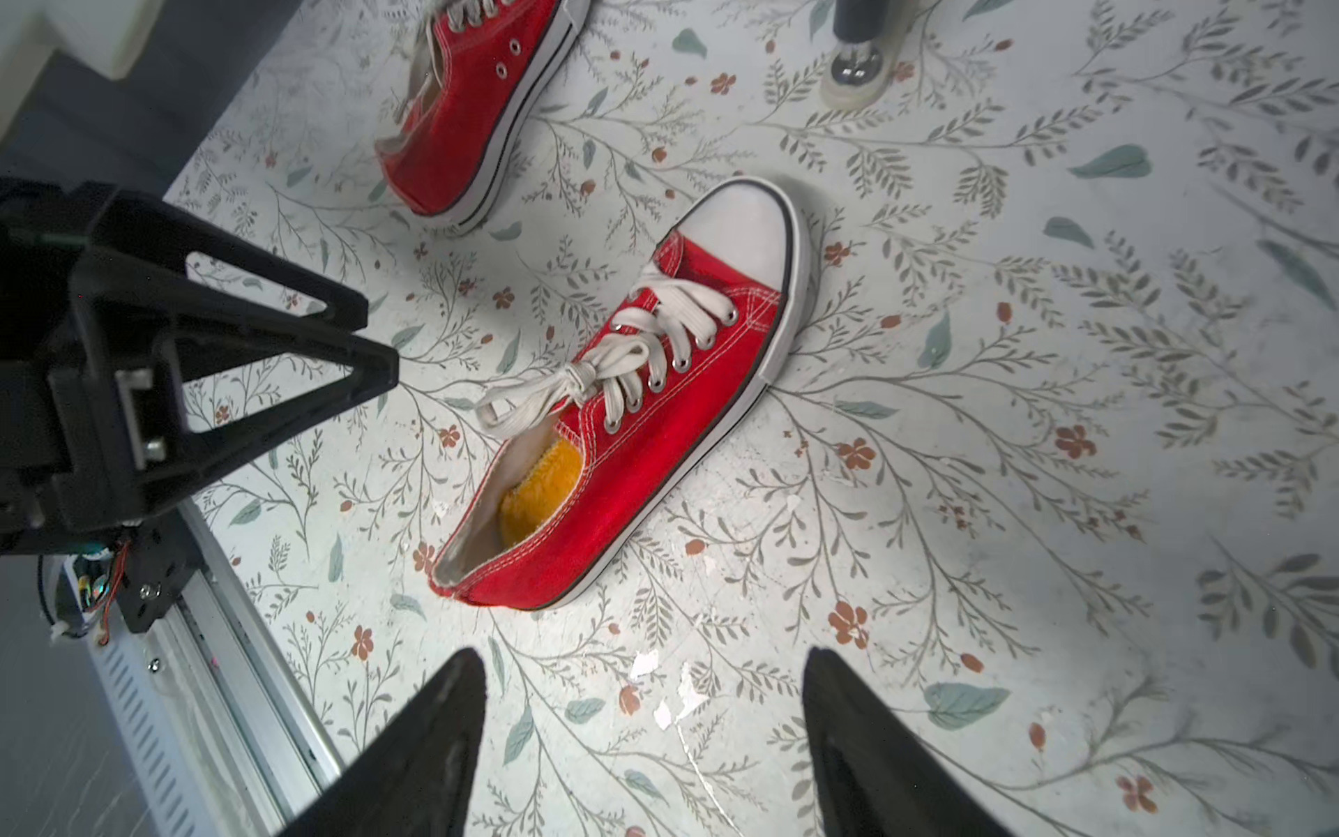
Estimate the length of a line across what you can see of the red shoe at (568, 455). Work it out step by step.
Physical size ≈ 23.5 cm
Edges: (441, 594), (794, 209)
Size in the image = √((794 − 441)² + (594 − 209)²) = 522 px
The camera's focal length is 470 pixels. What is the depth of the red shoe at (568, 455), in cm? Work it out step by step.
Distance = focal length × physical size / size in the image = 470 × 23.5 / 522 = 21.2 cm
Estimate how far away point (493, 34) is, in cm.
31.6
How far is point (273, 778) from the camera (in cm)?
29.6
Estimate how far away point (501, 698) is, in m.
0.26
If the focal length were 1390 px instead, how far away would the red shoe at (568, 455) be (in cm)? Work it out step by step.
Distance = focal length × physical size / size in the image = 1390 × 23.5 / 522 = 62.6 cm
